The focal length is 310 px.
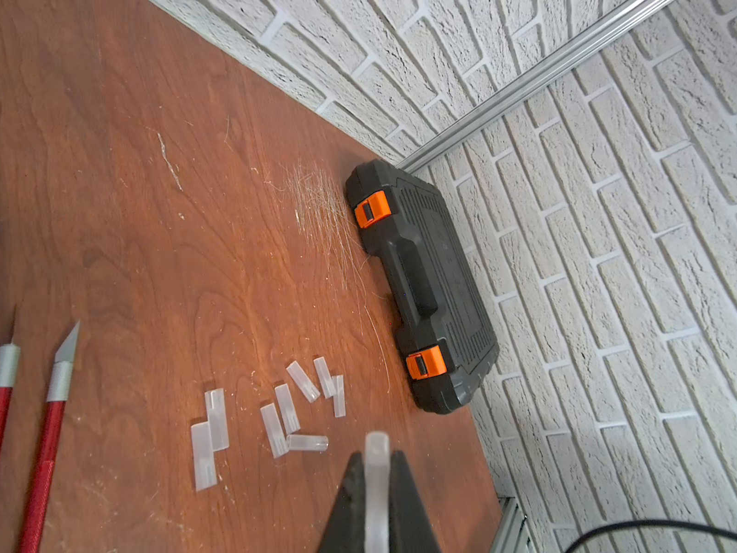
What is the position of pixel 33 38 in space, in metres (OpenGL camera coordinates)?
(-0.248, 0.165, -0.244)

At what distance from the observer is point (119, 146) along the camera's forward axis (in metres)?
0.262

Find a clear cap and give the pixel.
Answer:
(377, 443)

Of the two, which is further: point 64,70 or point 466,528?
point 466,528

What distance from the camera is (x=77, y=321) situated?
201mm

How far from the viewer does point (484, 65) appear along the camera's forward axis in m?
0.595

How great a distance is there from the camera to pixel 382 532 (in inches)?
2.49

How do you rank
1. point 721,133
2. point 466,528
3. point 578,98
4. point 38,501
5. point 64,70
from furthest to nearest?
point 578,98
point 721,133
point 466,528
point 64,70
point 38,501

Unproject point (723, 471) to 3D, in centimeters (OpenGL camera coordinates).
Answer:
(56.4, -28.9, -46.3)

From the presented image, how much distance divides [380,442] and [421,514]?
23mm

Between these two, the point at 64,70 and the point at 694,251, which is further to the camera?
the point at 694,251

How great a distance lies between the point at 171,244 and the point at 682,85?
31.25 inches

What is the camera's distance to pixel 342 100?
1.894ft

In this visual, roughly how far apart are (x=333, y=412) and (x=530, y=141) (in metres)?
0.638

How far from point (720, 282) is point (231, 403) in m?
0.719

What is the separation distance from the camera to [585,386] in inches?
22.39

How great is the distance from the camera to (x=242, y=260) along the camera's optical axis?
12.32 inches

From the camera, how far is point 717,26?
0.496 m
